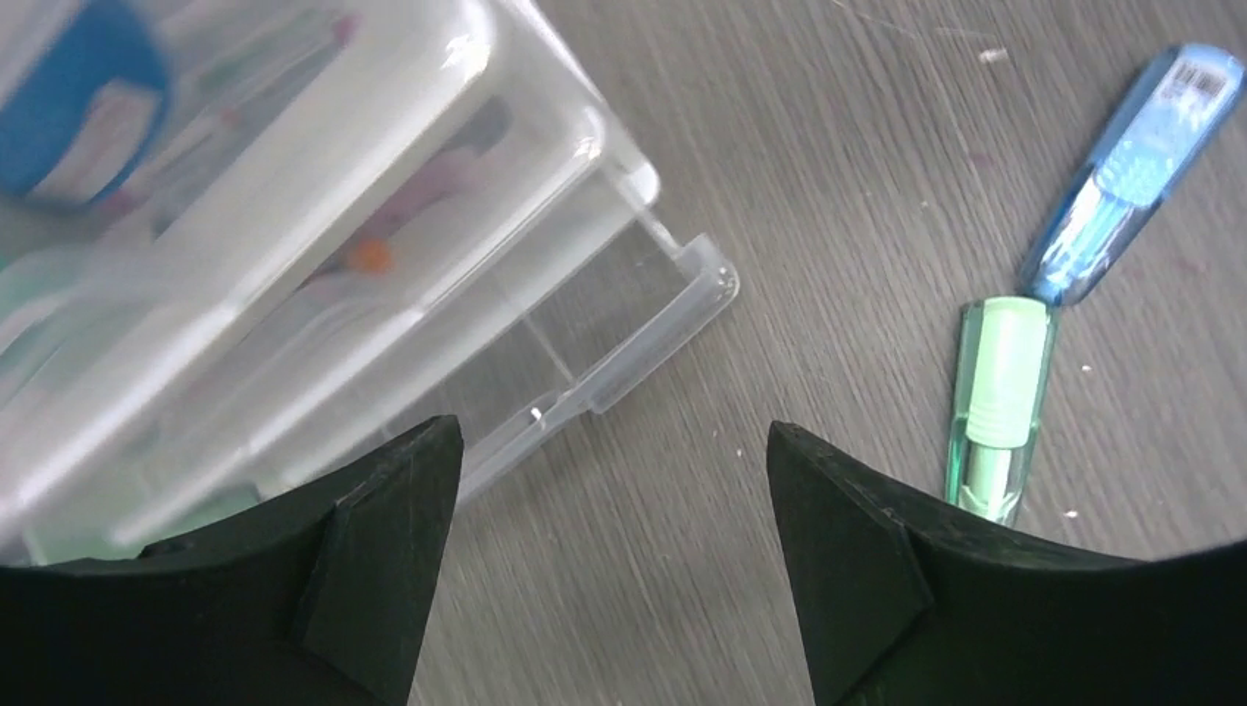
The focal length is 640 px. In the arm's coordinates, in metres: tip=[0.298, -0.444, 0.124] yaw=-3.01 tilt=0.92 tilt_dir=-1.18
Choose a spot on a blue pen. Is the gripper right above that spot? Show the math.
Blue pen: pixel (1184, 94)
Spot straight below the gripper: (698, 402)
Offset right in the image ≈ 0.152 m
Offset up in the image ≈ 0.097 m
Image right, in the arm's axes = (cos(yaw), sin(yaw)) = (cos(-3.01), sin(-3.01)) = (-0.991, -0.131)
Image up, in the arm's axes = (-sin(yaw), cos(yaw)) = (0.131, -0.991)
Move = offset right × image right + offset up × image up = 0.152 × (-0.991, -0.131) + 0.097 × (0.131, -0.991) = (-0.138, -0.116) m
Goal = tip + move = (0.298, -0.444) + (-0.138, -0.116) = (0.160, -0.560) m
Length of the move = √((-0.138)² + (-0.116)²) = 0.180 m
Lined up (within 0.02 m)? 0.180 ≥ 0.02, so no
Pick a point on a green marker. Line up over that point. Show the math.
Green marker: pixel (1006, 322)
Spot straight below the gripper: (698, 402)
Offset right in the image ≈ 0.105 m
Offset up in the image ≈ 0.029 m
Image right, in the arm's axes = (cos(yaw), sin(yaw)) = (cos(-3.01), sin(-3.01)) = (-0.991, -0.131)
Image up, in the arm's axes = (-sin(yaw), cos(yaw)) = (0.131, -0.991)
Move = offset right × image right + offset up × image up = 0.105 × (-0.991, -0.131) + 0.029 × (0.131, -0.991) = (-0.100, -0.042) m
Goal = tip + move = (0.298, -0.444) + (-0.100, -0.042) = (0.198, -0.486) m
Length of the move = √((-0.100)² + (-0.042)²) = 0.108 m
Lined up to begin with (within 0.02 m)? 0.108 ≥ 0.02, so no
